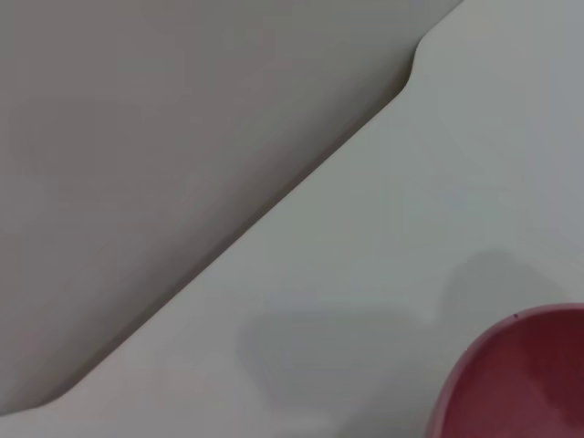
Q: depth of the point at x=255, y=14
1) 1037 millimeters
2) 1925 millimeters
3) 301 millimeters
4) 559 millimeters
A: 3) 301 millimeters
Q: Tell me if the point at x=578, y=224 is nearer to the camera than 200 millimeters.
1) No
2) Yes
A: 1) No
Q: What's the camera depth reading for the point at x=40, y=411?
1) 201 millimeters
2) 335 millimeters
A: 2) 335 millimeters
Q: Does the camera see the point at x=68, y=84 at a greater distance than the point at x=555, y=90?
1) Yes
2) No
A: 2) No
Q: At what distance from the camera does the point at x=316, y=190 appear?
1) 530 millimeters
2) 377 millimeters
A: 2) 377 millimeters
